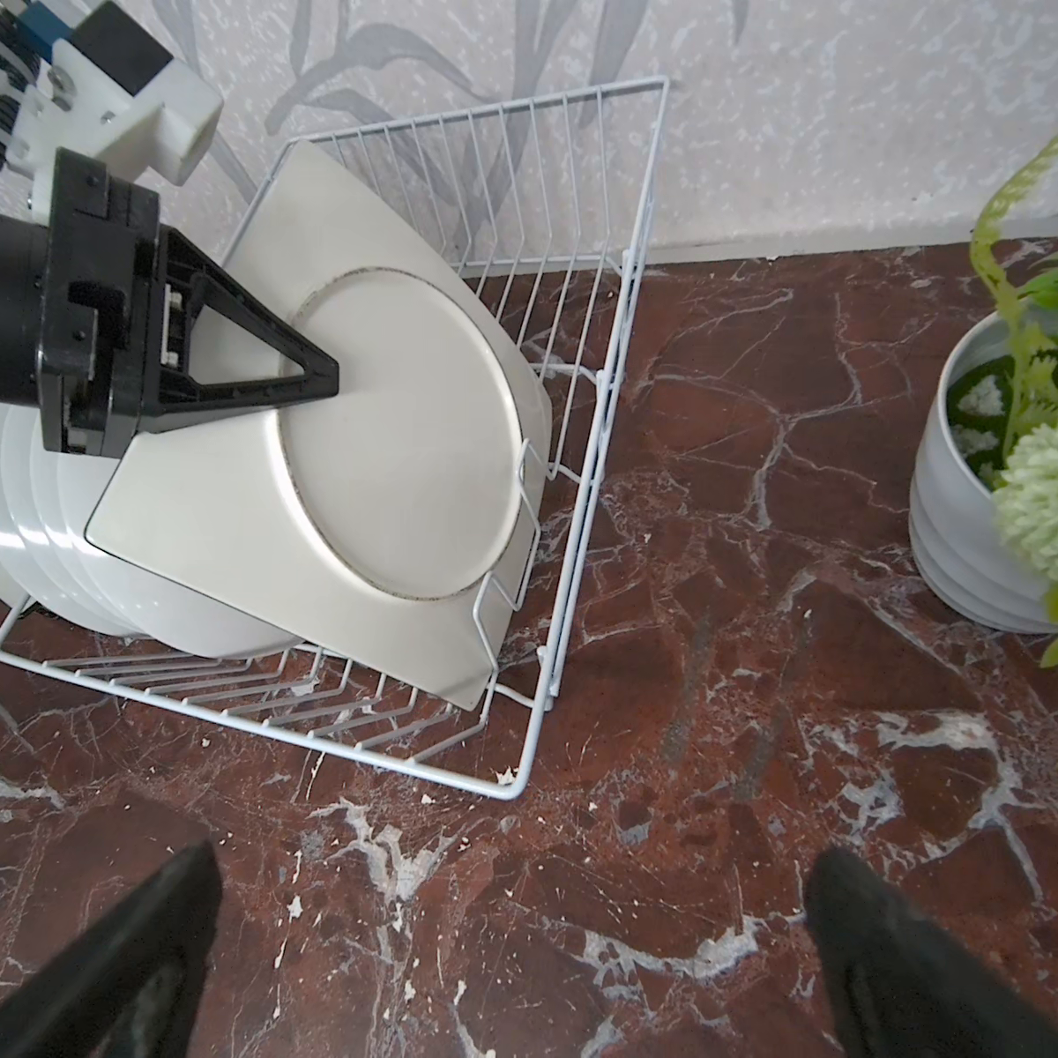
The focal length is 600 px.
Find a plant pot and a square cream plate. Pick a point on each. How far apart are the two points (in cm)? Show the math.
Plant pot: at (975, 575), depth ~ 27.3 cm
Square cream plate: at (346, 512), depth ~ 26.3 cm
Gap in the image plane ~ 28.8 cm
Depth gap = 27.3 - 26.3 = 1.0 cm
Straight-line distance = sqrt(gap in the image plane**2 + depth gap**2) = sqrt(28.8**2 + 1.0**2) = 28.8 cm
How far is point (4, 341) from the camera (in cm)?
18.3
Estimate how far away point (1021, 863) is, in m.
0.271
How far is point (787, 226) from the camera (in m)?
0.494
